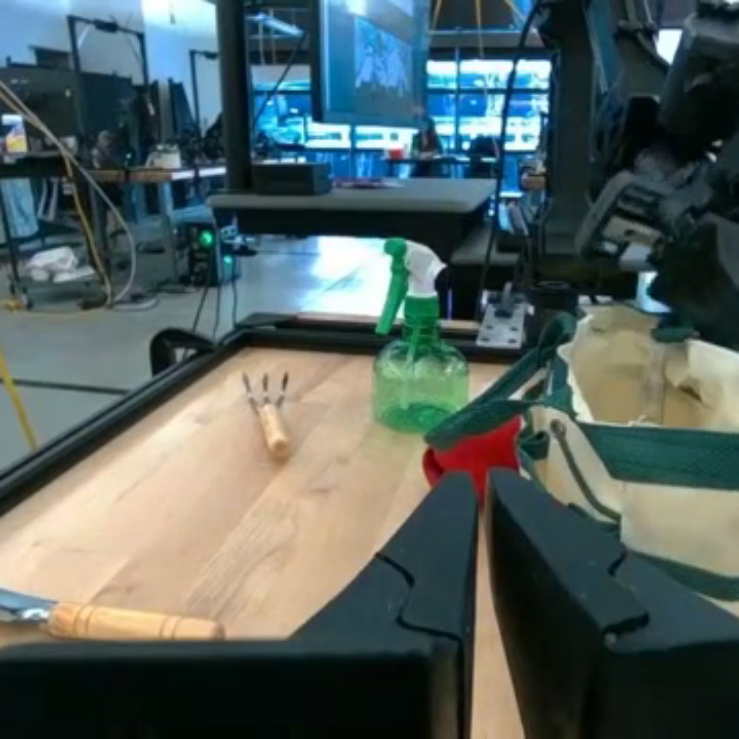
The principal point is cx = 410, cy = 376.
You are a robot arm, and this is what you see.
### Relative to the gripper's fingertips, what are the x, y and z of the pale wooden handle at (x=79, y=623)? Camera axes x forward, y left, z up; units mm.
(224, 177, -106)

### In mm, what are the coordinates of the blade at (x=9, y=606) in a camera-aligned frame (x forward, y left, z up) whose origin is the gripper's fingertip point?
(238, 222, -103)

